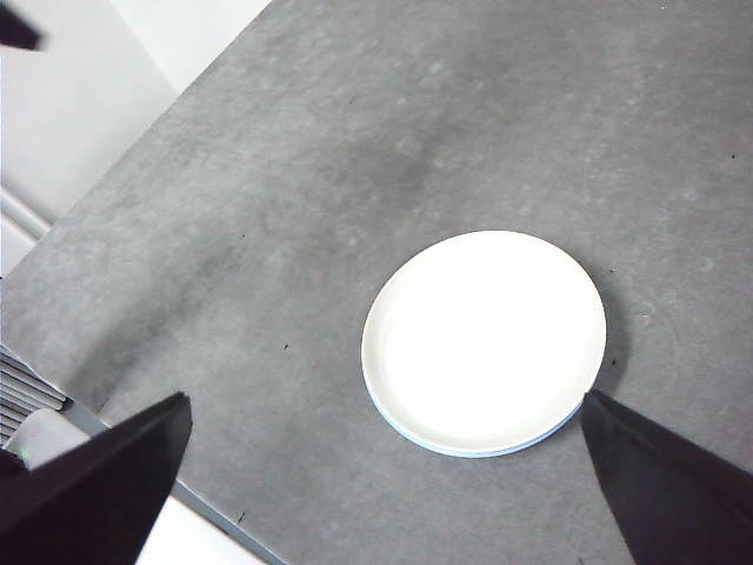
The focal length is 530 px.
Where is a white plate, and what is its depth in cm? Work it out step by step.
Position in the image: (485, 334)
Opposite edges: (361, 343), (604, 343)
Size in pixels = 604 - 361 = 243 px
True size: about 19.9 cm
Distance from the camera = focal length * true size / size in pixels = 530 * 19.9 / 243 = 43.4 cm
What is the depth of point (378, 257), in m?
0.547
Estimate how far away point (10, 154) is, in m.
1.249
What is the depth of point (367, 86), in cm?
71.4
